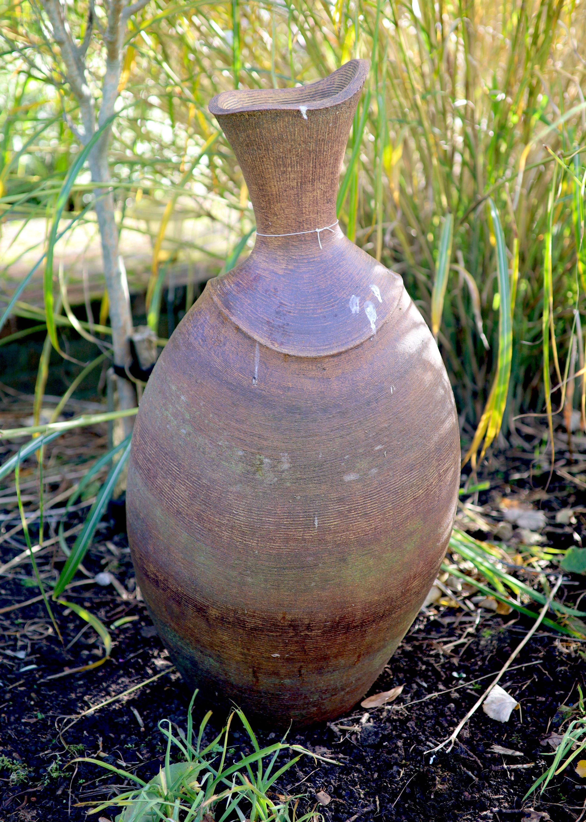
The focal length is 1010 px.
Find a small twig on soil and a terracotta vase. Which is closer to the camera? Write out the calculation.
Small twig on soil: at (500, 672), depth ≈ 129.8 cm
Terracotta vase: at (294, 440), depth ≈ 105.5 cm
Depths: 105.5 < 129.8
Closer: terracotta vase
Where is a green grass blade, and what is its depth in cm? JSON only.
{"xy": [502, 335], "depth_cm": 128.7}
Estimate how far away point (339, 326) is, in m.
1.085
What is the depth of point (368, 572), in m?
1.081
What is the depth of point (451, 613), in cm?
144.6
